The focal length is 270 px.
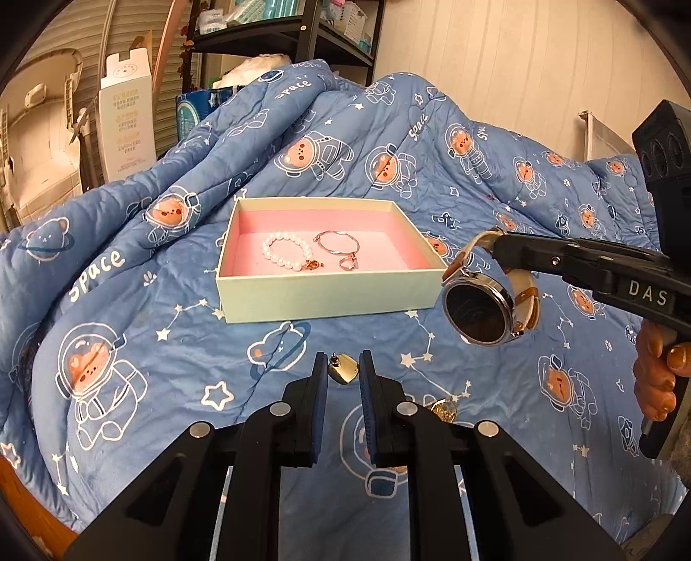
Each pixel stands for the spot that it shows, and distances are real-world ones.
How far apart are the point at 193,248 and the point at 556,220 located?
712 mm

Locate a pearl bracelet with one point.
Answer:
(285, 256)

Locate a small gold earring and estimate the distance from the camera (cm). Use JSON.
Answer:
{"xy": [344, 368], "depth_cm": 12.0}

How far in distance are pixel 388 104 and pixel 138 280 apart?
438 mm

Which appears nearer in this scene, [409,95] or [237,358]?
[237,358]

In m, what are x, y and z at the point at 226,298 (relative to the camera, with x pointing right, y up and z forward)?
(-0.091, -0.006, 0.189)

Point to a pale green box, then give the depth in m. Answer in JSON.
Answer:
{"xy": [323, 298], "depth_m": 0.212}

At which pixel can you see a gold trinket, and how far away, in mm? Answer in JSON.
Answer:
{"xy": [445, 408], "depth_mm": 174}

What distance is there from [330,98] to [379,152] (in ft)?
0.483

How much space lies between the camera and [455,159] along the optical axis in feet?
1.468

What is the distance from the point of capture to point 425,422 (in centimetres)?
7.1

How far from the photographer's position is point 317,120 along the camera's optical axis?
15.32 inches

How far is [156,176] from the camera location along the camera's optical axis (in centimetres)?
25.1

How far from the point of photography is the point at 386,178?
0.404m

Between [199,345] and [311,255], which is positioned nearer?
[199,345]

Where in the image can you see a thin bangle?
(337, 244)

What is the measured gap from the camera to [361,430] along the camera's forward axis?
0.509 ft

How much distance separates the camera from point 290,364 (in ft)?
0.616

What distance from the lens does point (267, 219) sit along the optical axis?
0.307m

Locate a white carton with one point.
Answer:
(129, 129)

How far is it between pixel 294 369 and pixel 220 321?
0.077 metres

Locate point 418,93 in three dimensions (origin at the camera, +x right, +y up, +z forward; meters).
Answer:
(0.137, 0.368, 0.381)

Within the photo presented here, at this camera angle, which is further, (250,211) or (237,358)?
(250,211)
